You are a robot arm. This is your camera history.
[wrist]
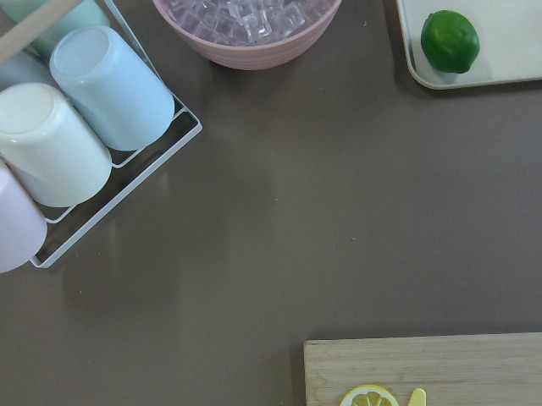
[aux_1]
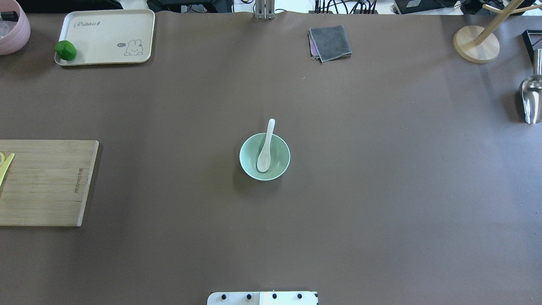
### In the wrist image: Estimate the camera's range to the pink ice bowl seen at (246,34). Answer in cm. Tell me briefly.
Around 38.7 cm.

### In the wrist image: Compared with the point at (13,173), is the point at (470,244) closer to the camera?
No

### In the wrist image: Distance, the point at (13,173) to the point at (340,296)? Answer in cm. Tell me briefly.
They're about 30.8 cm apart.

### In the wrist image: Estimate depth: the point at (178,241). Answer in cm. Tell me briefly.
Maybe 41.7 cm.

